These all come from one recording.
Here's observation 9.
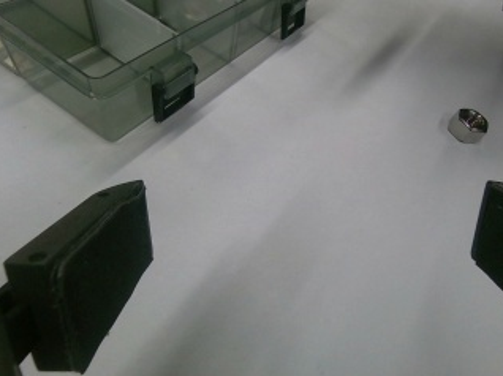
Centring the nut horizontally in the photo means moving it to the left.
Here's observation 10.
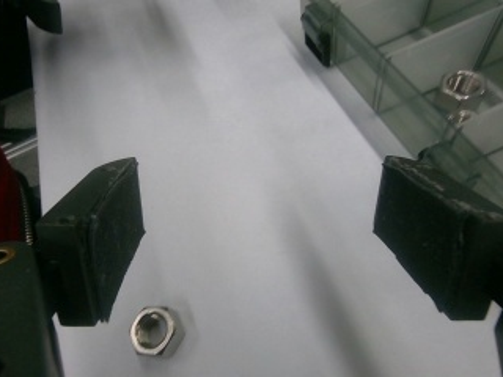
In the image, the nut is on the left.
